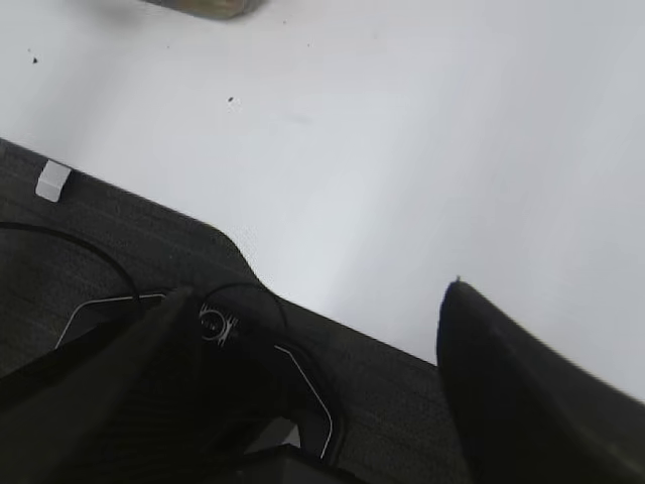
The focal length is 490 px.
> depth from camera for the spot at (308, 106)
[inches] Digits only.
12.9
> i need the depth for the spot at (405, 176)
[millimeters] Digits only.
312
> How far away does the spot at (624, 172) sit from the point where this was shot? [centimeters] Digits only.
30.0
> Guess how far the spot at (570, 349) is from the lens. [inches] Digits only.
11.1
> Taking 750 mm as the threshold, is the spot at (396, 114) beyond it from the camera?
Nope.
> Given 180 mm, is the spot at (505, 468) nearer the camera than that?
Yep.
